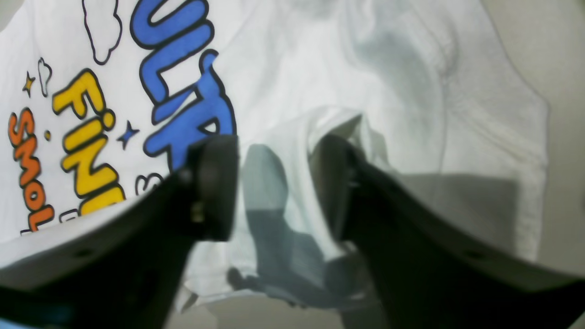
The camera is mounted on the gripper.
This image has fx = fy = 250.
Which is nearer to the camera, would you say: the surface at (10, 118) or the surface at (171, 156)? the surface at (171, 156)
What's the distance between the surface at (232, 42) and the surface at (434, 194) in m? about 0.156m
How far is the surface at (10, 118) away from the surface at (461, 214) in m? about 0.441m
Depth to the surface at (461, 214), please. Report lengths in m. about 0.113m
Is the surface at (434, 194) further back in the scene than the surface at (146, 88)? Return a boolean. false
